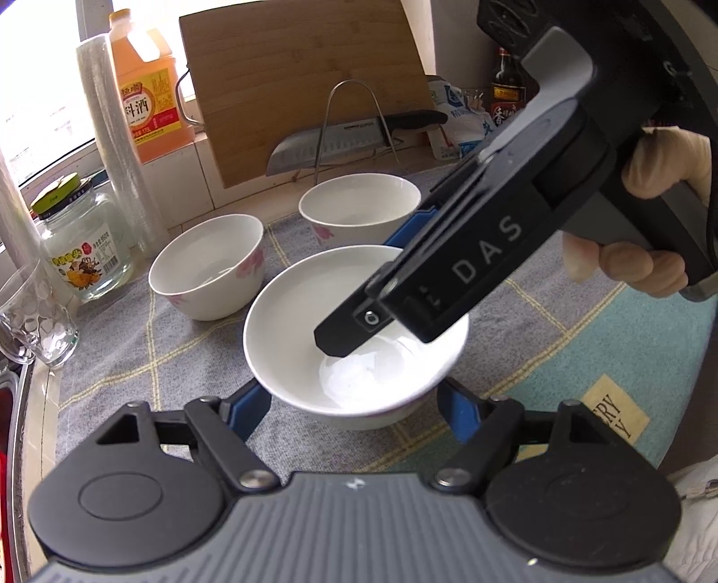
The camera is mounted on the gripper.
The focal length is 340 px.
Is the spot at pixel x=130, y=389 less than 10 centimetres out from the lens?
no
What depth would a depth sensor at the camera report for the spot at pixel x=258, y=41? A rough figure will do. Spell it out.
thirty-two centimetres
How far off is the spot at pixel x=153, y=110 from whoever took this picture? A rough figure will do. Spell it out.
thirty-three centimetres
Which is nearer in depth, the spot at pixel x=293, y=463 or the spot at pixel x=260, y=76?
the spot at pixel x=293, y=463
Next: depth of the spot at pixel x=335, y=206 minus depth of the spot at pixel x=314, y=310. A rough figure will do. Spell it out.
fifteen centimetres
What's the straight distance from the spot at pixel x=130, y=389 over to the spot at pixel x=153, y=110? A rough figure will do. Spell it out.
thirty-six centimetres
